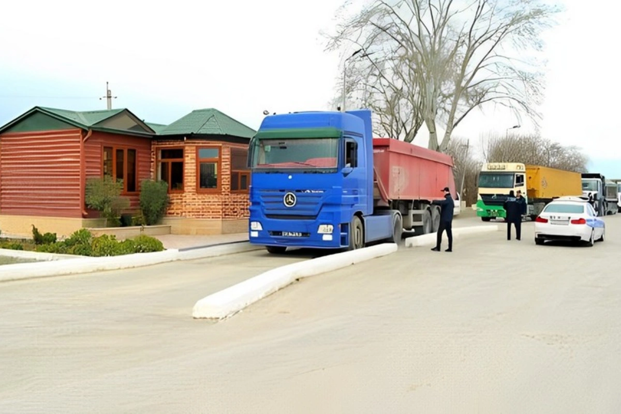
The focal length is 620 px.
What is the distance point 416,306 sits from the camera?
30.4ft

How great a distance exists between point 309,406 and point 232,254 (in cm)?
1202

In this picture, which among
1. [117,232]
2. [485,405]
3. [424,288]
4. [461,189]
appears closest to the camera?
[485,405]

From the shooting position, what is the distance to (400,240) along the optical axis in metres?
20.4

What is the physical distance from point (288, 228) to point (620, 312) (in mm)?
8134

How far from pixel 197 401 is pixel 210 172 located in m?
17.7

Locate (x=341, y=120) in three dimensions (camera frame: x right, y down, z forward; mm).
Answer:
(767, -2159, 15438)

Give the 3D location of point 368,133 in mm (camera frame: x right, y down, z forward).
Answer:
(1602, -2047, 17203)

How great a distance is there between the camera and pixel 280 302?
955 centimetres

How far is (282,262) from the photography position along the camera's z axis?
49.2 feet

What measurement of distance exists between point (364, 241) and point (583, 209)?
26.6 feet

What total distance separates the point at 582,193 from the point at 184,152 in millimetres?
35715

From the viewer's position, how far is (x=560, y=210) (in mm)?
19906

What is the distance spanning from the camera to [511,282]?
38.5ft

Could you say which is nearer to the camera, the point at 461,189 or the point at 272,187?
the point at 272,187

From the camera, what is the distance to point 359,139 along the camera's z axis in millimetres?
16422

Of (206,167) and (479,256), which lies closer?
(479,256)

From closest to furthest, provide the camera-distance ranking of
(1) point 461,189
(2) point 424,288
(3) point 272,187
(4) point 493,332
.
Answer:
1. (4) point 493,332
2. (2) point 424,288
3. (3) point 272,187
4. (1) point 461,189

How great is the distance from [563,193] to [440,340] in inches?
1493

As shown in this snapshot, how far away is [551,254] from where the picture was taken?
17.1m

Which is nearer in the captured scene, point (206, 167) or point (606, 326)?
point (606, 326)

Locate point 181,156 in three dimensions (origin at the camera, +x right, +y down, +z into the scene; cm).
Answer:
(-472, -184, 2264)

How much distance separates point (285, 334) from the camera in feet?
24.7
